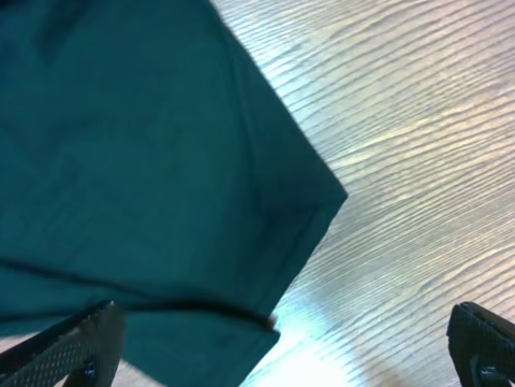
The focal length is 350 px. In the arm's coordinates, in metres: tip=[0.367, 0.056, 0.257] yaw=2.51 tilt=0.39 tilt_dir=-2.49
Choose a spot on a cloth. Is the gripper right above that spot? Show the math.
Cloth: pixel (146, 195)
Where the gripper would land: (257, 211)
Offset right in the image ≈ -0.112 m
Offset up in the image ≈ 0.017 m
Image right, in the arm's axes = (cos(yaw), sin(yaw)) = (cos(2.51), sin(2.51)) = (-0.807, 0.590)
Image up, in the arm's axes = (-sin(yaw), cos(yaw)) = (-0.590, -0.807)
Move = offset right × image right + offset up × image up = -0.112 × (-0.807, 0.590) + 0.017 × (-0.590, -0.807) = (0.080, -0.080) m
Target = tip + move = (0.367, 0.056) + (0.080, -0.080) = (0.447, -0.024) m
Distance to move = √(0.080² + (-0.080)²) = 0.113 m
Lined up (within 0.02 m)? 0.113 ≥ 0.02, so no
